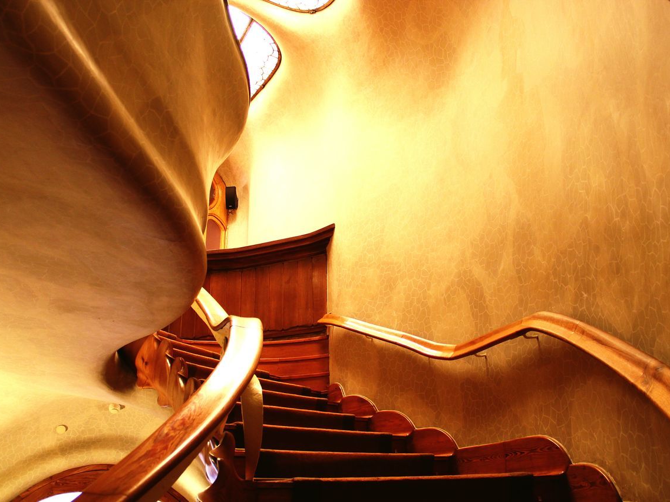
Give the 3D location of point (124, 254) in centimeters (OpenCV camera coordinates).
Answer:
(-70, 1, 167)

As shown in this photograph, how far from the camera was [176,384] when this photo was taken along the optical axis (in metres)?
2.50

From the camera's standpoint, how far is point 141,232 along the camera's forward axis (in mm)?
1556

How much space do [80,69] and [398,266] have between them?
2.85m

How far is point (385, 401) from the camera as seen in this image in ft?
11.4

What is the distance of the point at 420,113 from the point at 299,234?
200cm

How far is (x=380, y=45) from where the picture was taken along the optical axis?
4424 mm

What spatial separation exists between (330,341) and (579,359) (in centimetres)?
246

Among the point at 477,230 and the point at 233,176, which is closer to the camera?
the point at 477,230

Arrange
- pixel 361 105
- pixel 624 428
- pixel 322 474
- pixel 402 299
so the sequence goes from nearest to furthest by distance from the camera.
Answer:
pixel 624 428 → pixel 322 474 → pixel 402 299 → pixel 361 105

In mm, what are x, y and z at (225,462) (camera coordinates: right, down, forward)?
(-395, 764, 1809)

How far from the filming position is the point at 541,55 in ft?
8.60

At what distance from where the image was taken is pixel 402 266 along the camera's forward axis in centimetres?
369

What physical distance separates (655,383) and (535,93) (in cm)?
166

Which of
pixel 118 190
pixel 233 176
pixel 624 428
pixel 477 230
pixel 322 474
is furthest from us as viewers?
pixel 233 176

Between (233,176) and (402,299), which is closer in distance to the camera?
(402,299)

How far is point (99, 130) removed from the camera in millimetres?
1209

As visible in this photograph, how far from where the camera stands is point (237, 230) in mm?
6835

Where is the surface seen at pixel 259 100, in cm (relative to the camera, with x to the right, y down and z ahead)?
(-95, -190, 632)

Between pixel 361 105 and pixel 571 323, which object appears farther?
pixel 361 105

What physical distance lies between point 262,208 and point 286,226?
68 centimetres

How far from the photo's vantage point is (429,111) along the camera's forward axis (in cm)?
371

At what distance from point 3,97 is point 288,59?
197 inches
